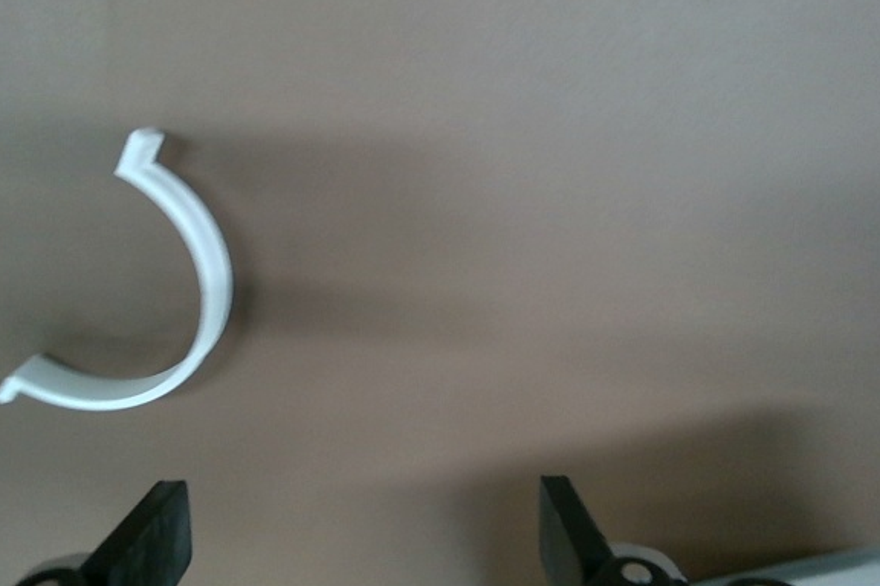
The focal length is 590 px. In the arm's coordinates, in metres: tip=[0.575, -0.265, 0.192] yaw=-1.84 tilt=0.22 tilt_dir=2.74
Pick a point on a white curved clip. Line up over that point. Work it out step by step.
White curved clip: at (214, 286)
Where the gripper would land: (396, 272)
Error right in the image ≈ -0.103 m
Error up in the image ≈ -0.002 m
Image right, in the arm's axes = (cos(yaw), sin(yaw)) = (cos(-1.84), sin(-1.84)) = (-0.266, -0.964)
Image up, in the arm's axes = (-sin(yaw), cos(yaw)) = (0.964, -0.266)
Move = error right · image right + error up · image up = -0.103 · (-0.266, -0.964) + (-0.002) · (0.964, -0.266) = (0.025, 0.100) m
Goal = tip + move = (0.575, -0.265) + (0.025, 0.100) = (0.600, -0.165) m
Distance to move = √(0.025² + 0.100²) = 0.103 m
Lined up already (within 0.02 m)? 0.103 ≥ 0.02, so no
